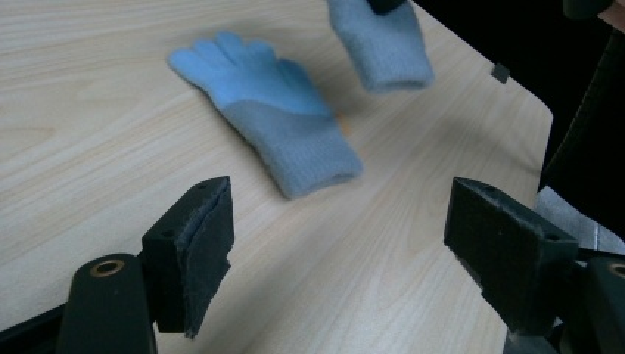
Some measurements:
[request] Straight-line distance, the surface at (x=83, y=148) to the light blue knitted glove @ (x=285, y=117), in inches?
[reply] 4.0 inches.
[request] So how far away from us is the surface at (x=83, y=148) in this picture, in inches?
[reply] 5.8 inches.
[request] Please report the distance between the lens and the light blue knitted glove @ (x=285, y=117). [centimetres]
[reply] 18.8 centimetres.
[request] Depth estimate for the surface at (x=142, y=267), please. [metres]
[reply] 0.065 metres.
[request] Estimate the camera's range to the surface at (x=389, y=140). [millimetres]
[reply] 238 millimetres.
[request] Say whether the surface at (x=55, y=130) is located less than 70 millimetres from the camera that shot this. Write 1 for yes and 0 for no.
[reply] 0
